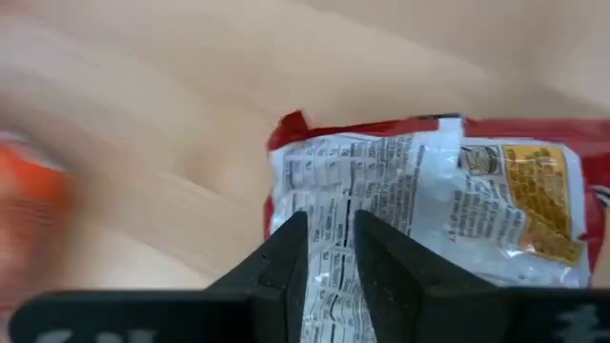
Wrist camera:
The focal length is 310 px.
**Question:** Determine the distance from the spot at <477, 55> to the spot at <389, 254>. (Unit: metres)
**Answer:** Estimated: 0.089 metres.

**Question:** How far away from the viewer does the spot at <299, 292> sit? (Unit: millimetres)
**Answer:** The camera is 76 millimetres from the spot at <299, 292>.

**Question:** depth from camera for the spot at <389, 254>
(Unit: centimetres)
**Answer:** It's roughly 7.5 centimetres from the lens.

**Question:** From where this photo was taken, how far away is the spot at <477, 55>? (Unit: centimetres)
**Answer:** Looks like 11.7 centimetres.

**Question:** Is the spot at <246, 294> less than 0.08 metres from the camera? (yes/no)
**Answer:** yes

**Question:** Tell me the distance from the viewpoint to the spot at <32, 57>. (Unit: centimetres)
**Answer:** 16.3 centimetres or so.

